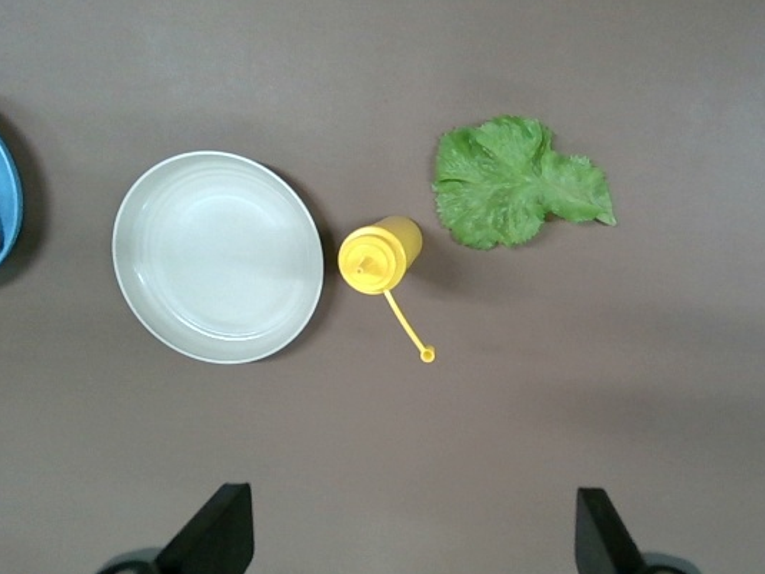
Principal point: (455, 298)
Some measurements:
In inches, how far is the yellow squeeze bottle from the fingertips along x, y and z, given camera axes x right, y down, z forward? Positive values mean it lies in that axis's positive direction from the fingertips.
(-1.7, -3.5, 8.3)
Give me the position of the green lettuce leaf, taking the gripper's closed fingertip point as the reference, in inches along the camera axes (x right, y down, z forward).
(2.0, -6.5, 13.0)
